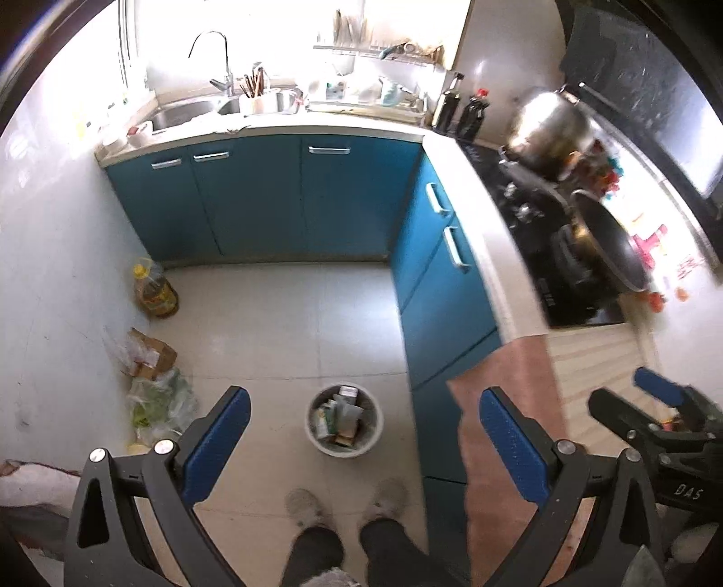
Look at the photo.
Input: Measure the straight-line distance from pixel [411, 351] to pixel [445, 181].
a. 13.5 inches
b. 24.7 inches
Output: b.
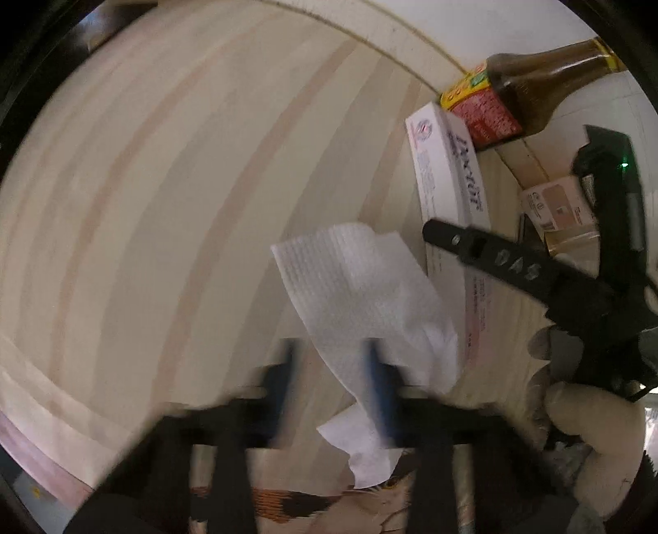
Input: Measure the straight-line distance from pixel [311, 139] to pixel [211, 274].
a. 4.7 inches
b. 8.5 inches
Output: a.
